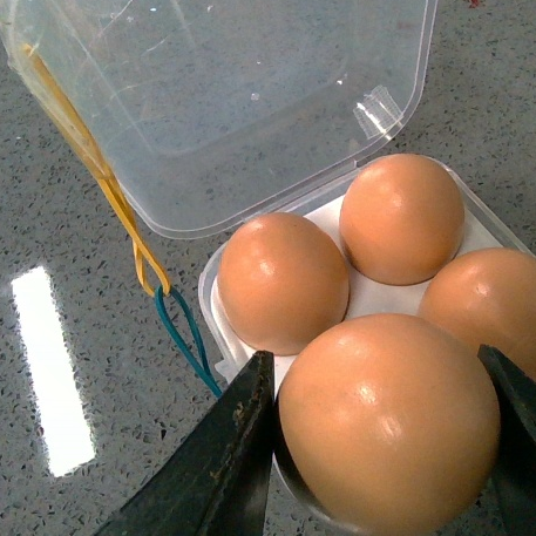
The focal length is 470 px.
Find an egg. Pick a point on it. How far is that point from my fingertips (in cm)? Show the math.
Where the fingertips would meet: at (363, 365), depth ≈ 10.0 cm
Egg: at (402, 207), depth ≈ 13.8 cm
Forward = object depth − fingertip depth = 13.8 − 10.0 = 3.8 cm
Right of the fingertips ≈ 1.5 cm
Down from the fingertips ≈ -3.8 cm
Total distance = √(forward² + right² + down²) = √(3.8² + 1.5² + (-3.8)²) = 5.6 cm
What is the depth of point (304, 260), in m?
0.13
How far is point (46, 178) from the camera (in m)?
0.24
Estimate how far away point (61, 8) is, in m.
0.09
